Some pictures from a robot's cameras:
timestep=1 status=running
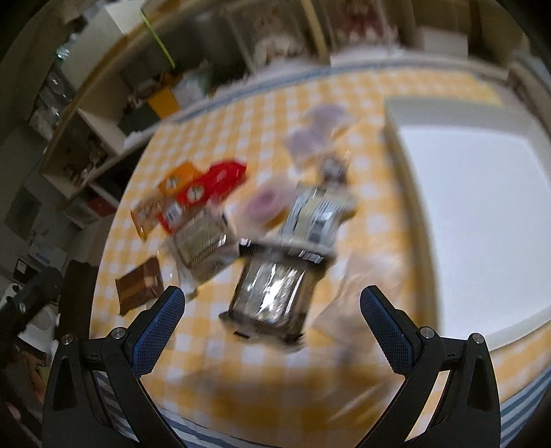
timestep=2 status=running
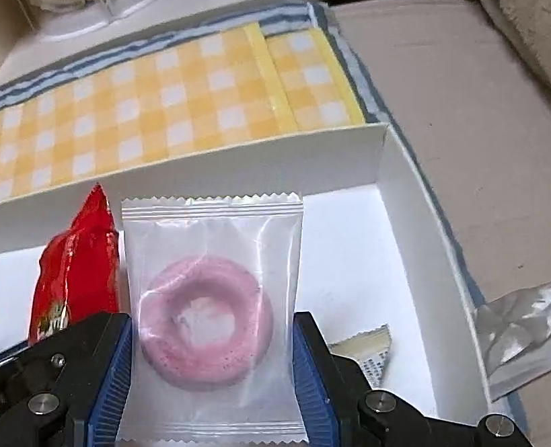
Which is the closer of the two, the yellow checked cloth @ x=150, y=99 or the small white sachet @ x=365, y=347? The small white sachet.
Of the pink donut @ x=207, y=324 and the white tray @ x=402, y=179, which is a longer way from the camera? The white tray.
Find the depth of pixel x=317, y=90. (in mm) 278 millimetres.
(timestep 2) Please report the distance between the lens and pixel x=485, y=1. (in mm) 323 millimetres.
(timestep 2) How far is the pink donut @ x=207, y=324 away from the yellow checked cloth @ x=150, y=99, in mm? 223 millimetres.
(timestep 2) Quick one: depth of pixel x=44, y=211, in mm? 219 millimetres.
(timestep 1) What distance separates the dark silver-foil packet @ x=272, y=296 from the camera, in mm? 149 millimetres.
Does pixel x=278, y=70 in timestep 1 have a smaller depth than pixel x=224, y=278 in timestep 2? No.
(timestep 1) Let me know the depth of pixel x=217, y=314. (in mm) 186 millimetres.
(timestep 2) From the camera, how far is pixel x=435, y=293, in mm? 177 millimetres.
